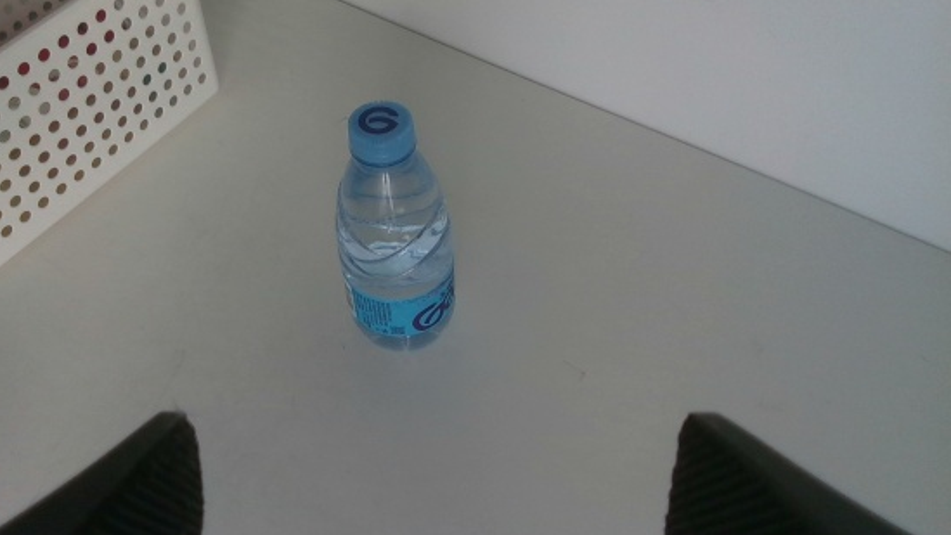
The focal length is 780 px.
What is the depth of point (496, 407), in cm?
46.1
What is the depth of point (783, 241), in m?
0.518
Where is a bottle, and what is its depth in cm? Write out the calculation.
Location: (399, 231)
Endpoints: (337, 232), (449, 218)
Span in pixels = sqrt((449 - 337)^2 + (232 - 218)^2) = 113 px
Real span: about 6.1 cm
Distance = focal length * real span / span in pixels = 780 * 6.1 / 113 = 42.1 cm
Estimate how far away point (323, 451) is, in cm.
45.2
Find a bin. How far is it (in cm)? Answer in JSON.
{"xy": [35, 101], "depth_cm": 49.7}
